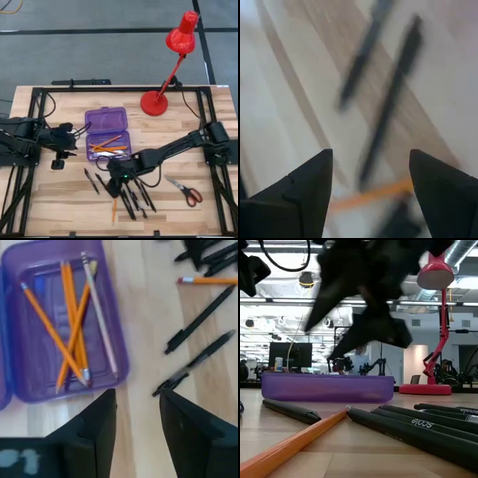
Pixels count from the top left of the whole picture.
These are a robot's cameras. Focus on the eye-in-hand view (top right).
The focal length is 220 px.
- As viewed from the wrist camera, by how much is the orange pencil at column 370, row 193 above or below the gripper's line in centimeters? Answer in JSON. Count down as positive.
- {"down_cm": 6.4}
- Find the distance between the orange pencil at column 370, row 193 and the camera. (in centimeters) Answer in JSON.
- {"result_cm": 17.8}
